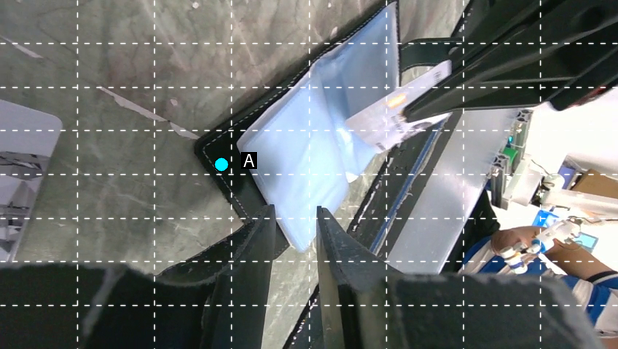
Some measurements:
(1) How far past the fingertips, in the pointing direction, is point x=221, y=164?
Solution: 1.6 centimeters
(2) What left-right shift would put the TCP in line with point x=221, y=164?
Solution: left by 3.4 centimeters
